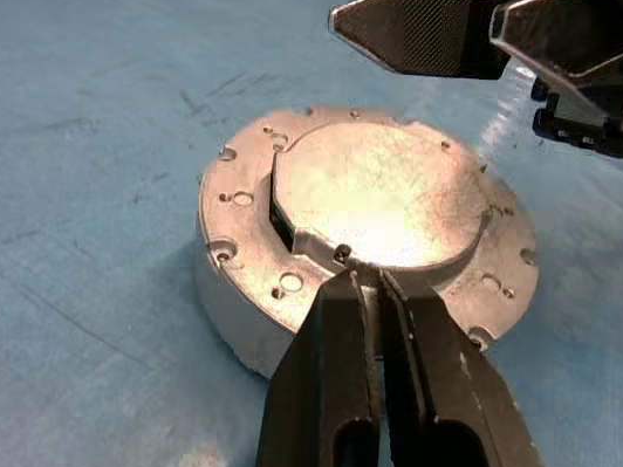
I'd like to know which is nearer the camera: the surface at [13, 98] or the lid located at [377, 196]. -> The lid located at [377, 196]
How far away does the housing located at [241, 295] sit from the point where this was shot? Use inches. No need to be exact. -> About 4 inches
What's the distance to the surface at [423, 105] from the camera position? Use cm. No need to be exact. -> About 31 centimeters
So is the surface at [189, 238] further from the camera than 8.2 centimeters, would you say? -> Yes
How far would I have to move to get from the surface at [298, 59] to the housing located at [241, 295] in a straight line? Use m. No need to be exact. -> About 0.24 meters
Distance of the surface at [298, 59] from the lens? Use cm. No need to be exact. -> About 31 centimeters
